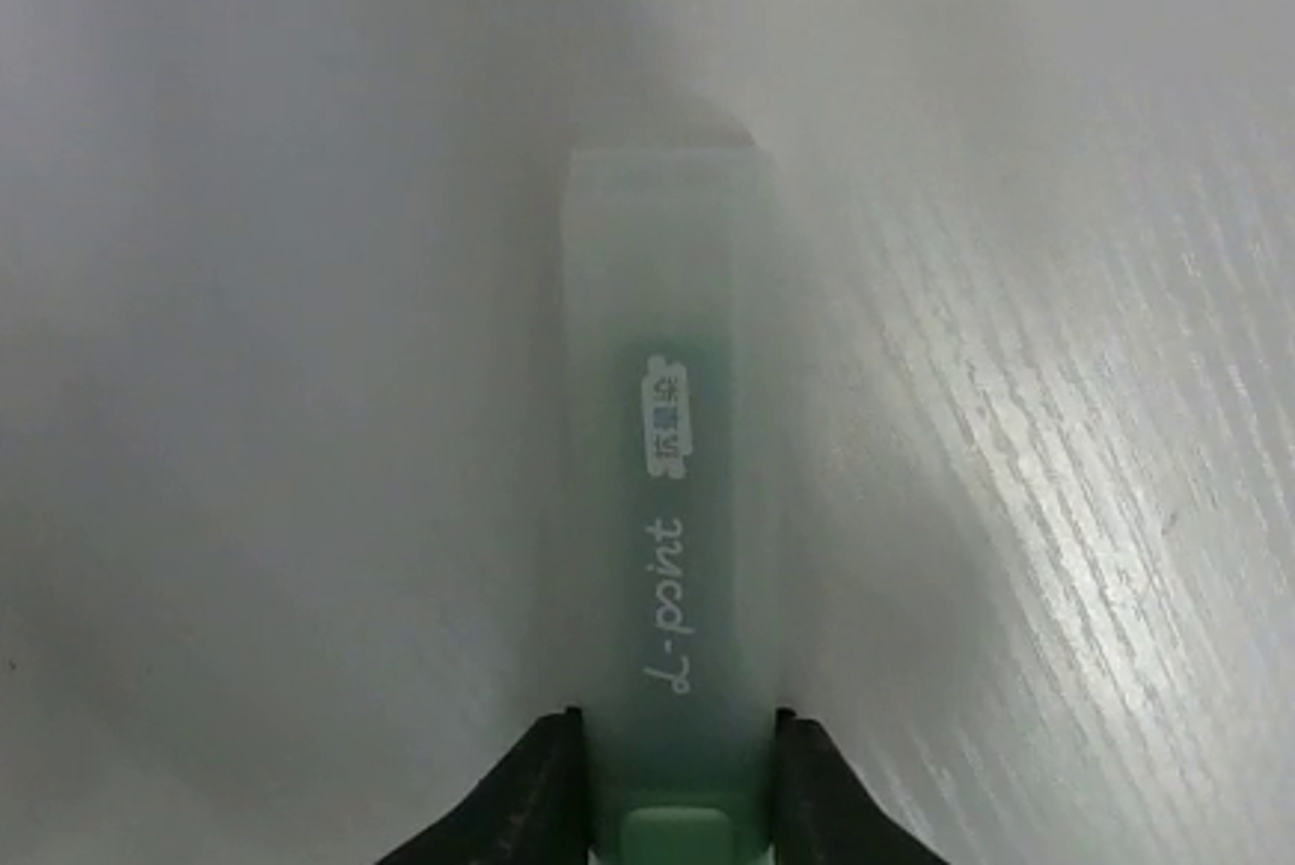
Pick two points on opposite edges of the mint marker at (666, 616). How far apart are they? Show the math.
Physical size ≈ 2.2 cm
Endpoints: (580, 619), (770, 614)
Size in the image = √((770 − 580)² + (619 − 614)²) = 190 px
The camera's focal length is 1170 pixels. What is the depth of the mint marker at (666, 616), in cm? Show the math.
Distance = focal length × physical size / size in the image = 1170 × 2.2 / 190 = 13.5 cm
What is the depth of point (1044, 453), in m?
0.136
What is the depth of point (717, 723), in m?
0.134
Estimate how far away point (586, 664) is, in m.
0.139
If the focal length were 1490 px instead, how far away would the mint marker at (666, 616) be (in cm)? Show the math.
Distance = focal length × physical size / size in the image = 1490 × 2.2 / 190 = 17.3 cm
